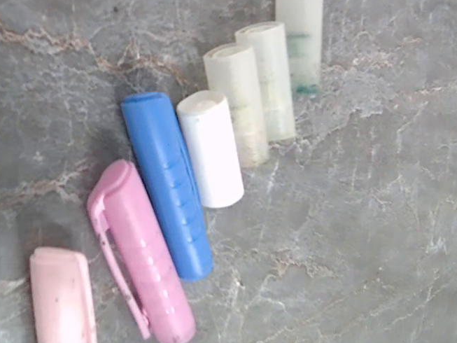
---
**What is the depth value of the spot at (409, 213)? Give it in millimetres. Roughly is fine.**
about 294 millimetres

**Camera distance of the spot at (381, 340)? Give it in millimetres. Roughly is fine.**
about 293 millimetres

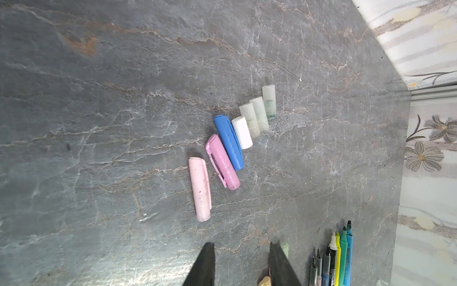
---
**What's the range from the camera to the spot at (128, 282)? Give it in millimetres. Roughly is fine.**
about 161 millimetres

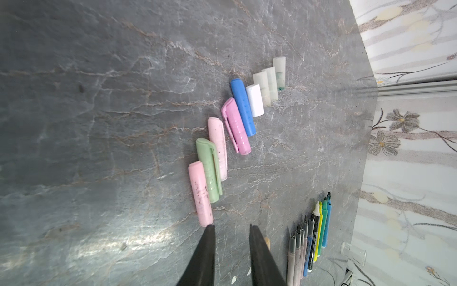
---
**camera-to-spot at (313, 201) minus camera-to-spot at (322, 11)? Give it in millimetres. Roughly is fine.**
about 61 millimetres

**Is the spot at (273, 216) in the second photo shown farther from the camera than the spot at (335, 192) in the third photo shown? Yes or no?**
no

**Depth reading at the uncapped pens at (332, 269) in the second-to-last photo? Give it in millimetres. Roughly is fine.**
about 320 millimetres

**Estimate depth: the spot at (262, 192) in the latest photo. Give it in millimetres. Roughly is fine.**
about 218 millimetres

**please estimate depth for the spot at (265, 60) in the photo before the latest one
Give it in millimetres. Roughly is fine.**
about 232 millimetres

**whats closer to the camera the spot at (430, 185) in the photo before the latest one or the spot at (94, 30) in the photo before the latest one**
the spot at (94, 30) in the photo before the latest one

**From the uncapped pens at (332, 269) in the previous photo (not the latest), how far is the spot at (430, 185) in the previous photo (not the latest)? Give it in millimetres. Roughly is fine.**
about 566 millimetres

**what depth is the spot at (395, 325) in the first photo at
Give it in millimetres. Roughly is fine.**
about 304 millimetres

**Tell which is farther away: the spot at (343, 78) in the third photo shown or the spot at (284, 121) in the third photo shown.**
the spot at (343, 78) in the third photo shown

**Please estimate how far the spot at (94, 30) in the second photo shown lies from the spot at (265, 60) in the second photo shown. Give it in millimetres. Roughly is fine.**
about 169 millimetres

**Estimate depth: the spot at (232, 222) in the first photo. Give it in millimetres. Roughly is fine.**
about 177 millimetres

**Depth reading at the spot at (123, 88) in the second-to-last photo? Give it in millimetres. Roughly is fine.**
about 153 millimetres

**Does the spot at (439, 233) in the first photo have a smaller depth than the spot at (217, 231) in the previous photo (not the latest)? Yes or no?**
no

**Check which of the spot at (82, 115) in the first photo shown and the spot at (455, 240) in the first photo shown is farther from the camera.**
the spot at (455, 240) in the first photo shown

